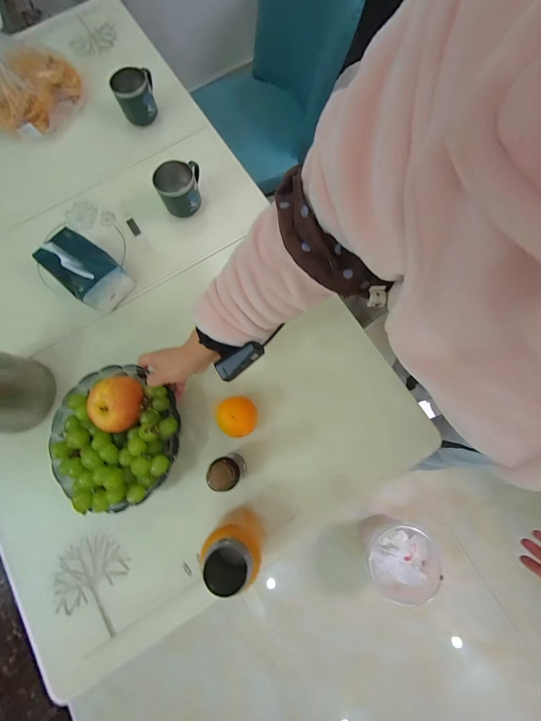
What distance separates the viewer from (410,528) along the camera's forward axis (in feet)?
3.112

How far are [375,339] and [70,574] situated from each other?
67.6cm

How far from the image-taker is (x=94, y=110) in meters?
0.733

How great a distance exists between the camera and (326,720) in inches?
47.27

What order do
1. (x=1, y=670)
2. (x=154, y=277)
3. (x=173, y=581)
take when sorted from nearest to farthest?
1. (x=173, y=581)
2. (x=154, y=277)
3. (x=1, y=670)

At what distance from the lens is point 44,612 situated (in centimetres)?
47.2

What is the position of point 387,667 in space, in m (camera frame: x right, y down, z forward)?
(0.475, 1.247, 1.206)

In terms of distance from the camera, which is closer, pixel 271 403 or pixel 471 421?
pixel 471 421

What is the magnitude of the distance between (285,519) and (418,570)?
77.8 centimetres

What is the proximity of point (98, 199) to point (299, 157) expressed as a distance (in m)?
0.672

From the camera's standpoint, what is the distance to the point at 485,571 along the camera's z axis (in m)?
1.187

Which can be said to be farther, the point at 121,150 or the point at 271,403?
the point at 121,150

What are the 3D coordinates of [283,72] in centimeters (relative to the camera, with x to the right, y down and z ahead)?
(4.7, -100.1, 103.3)

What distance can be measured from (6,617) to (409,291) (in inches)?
67.80

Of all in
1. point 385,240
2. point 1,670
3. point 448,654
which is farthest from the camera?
point 448,654

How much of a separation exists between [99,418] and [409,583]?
1053mm

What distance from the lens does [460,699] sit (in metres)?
1.167

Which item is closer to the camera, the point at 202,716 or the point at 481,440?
the point at 481,440

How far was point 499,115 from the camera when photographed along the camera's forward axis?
0.385ft

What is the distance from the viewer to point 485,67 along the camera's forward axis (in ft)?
0.386

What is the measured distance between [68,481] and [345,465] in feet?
1.517

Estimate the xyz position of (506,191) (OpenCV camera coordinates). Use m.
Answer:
(0.102, -0.073, 0.129)

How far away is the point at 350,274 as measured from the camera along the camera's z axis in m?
0.264
